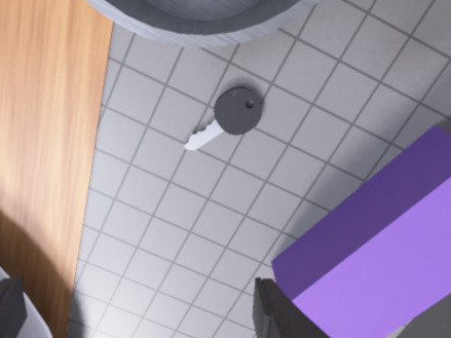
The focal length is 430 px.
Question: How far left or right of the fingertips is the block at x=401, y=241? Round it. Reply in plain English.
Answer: Measured left/right from the fingertips, the block at x=401, y=241 sits 10 cm right.

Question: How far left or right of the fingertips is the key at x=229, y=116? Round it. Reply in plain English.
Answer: Measured left/right from the fingertips, the key at x=229, y=116 sits 3 cm right.

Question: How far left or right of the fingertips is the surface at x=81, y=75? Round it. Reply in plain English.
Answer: Measured left/right from the fingertips, the surface at x=81, y=75 sits 4 cm left.

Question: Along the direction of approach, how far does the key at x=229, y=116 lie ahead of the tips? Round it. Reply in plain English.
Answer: Measured along the approach axis, the fingertips are short of the key at x=229, y=116 by 10 cm.

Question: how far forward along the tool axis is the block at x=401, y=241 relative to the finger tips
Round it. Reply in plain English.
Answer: Looking down the gripper's axis, the fingertips are behind the block at x=401, y=241 by 6 cm.

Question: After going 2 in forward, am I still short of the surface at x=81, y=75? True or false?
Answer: True.

